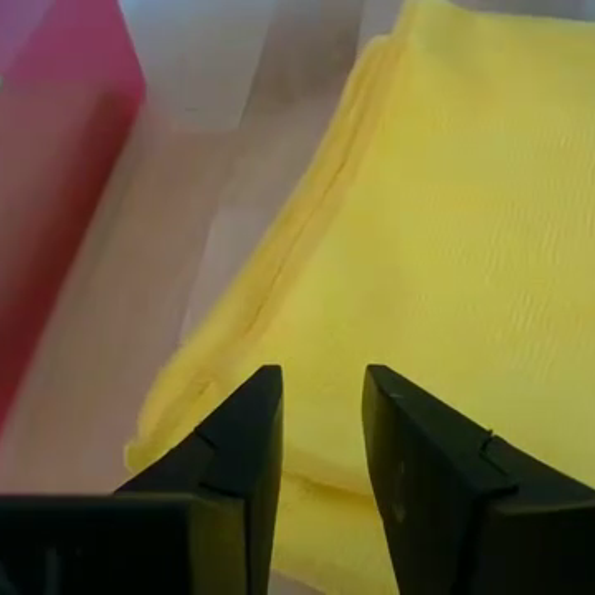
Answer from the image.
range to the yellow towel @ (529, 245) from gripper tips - 9.8 cm
